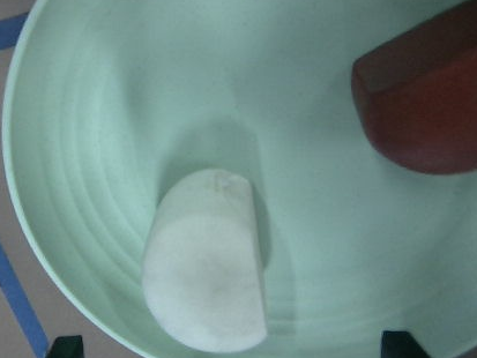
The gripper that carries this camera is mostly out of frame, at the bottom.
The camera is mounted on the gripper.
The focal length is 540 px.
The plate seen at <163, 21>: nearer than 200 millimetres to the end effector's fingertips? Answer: yes
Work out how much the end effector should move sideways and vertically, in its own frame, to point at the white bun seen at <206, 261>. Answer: 7 millimetres left / 22 millimetres up
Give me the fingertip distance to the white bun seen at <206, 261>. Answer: about 31 millimetres
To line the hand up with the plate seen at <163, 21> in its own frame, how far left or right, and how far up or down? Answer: 21 millimetres left / 102 millimetres up
